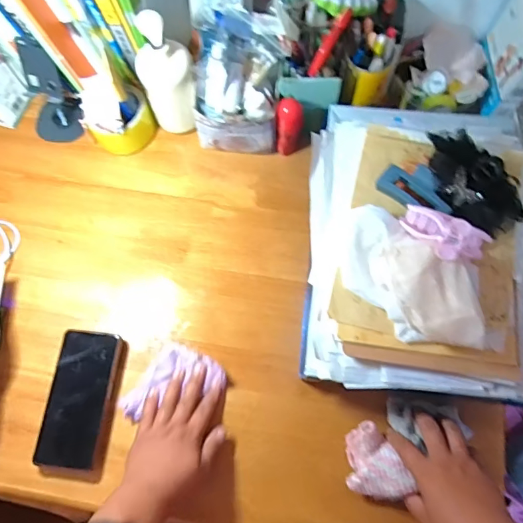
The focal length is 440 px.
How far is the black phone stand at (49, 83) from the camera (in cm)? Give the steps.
Edge pixels: (35, 41), (59, 142)
Real size: about 15.1 cm
Size in the image = sqrt((59 - 35)^2 + (142 - 41)^2) = 104 px
Depth = focal length * real size / size in the image = 440 * 15.1 / 104 = 63.9 cm
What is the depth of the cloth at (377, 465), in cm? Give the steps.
Edge pixels: (374, 422), (374, 499)
Real size: about 8.9 cm
Size in the image = 499 - 422 = 77 px
Depth = focal length * real size / size in the image = 440 * 8.9 / 77 = 50.9 cm
